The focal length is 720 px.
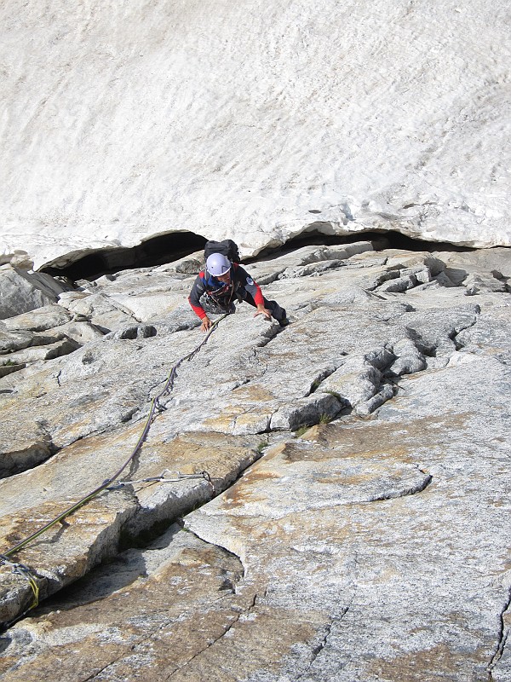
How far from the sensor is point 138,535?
613 centimetres

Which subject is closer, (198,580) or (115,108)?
(198,580)

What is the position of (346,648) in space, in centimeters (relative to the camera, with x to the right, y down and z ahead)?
(54, 183, 430)

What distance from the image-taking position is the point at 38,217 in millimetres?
22406

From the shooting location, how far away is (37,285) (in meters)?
18.1

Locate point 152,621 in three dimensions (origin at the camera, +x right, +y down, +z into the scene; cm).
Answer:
(-68, 186, 479)

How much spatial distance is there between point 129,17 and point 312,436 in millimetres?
21630

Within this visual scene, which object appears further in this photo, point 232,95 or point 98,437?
point 232,95

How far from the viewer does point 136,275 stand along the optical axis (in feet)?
62.2

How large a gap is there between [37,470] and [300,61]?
17.4 metres

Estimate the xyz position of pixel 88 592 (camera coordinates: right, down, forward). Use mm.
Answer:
(-1237, 1863, 5363)

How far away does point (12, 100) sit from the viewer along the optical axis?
24703mm

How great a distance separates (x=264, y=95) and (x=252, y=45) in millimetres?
2016

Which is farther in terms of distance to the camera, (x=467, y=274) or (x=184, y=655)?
(x=467, y=274)

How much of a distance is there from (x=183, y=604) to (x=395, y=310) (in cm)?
735

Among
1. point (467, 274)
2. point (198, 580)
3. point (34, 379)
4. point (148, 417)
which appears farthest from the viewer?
point (467, 274)

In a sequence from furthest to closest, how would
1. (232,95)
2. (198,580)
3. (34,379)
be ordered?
(232,95)
(34,379)
(198,580)

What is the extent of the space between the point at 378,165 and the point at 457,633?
54.9 ft

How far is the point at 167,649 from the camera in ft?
14.6

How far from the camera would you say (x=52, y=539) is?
559cm

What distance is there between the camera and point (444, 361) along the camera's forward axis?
30.7 ft

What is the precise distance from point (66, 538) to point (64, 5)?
2507cm

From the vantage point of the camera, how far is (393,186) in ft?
62.5
